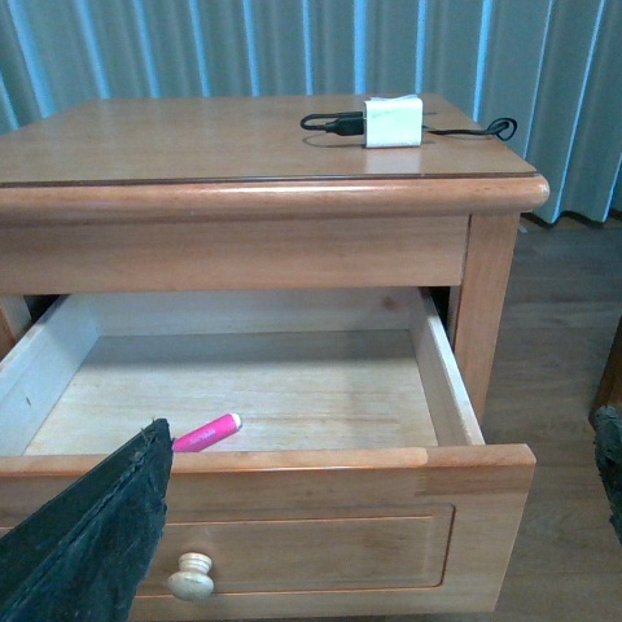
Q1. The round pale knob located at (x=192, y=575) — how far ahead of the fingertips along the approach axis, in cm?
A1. About 8.9 cm.

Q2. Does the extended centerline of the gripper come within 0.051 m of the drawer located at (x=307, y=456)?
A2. Nope.

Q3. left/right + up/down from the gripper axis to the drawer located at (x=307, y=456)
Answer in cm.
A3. Left: 2.1 cm and down: 11.9 cm.

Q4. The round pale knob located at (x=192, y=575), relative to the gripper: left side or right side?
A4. Left.

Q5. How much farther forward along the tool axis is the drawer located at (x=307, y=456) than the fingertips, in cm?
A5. About 11.2 cm.

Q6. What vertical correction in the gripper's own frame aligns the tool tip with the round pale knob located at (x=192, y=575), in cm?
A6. Down: 18.3 cm.

